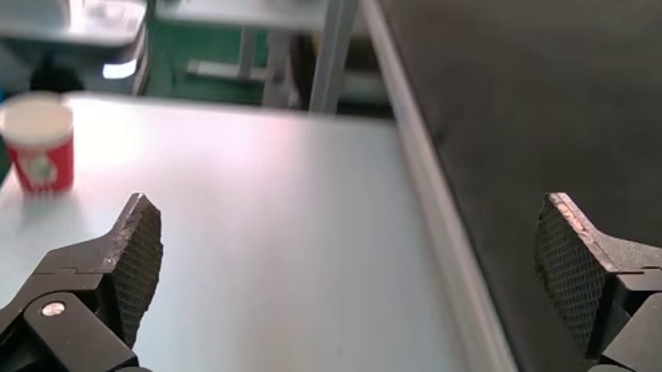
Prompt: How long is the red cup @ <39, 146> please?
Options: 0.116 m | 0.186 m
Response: 0.116 m

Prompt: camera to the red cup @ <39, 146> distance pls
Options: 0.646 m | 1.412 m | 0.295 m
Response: 0.646 m

